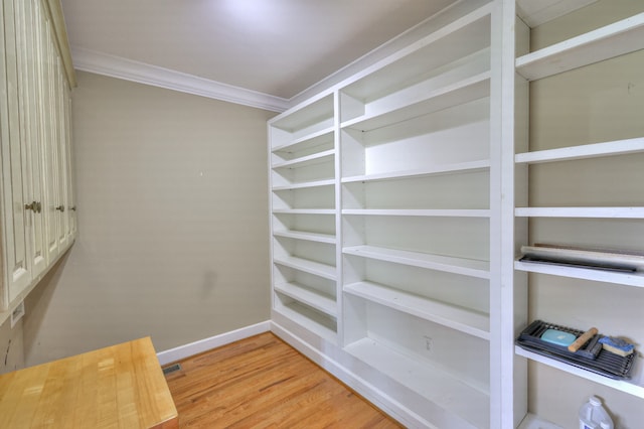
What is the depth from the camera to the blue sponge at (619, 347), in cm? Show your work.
Edge pixels: (599, 338), (633, 352)
Actual size across the line of sight ≈ 14.5 cm
Size in the image = √((633 - 599)² + (352 - 338)²) = 37 px
Focal length ≈ 280 px
Depth = focal length · actual size / size in the image = 280 · 14.5 / 37 = 109.7 cm
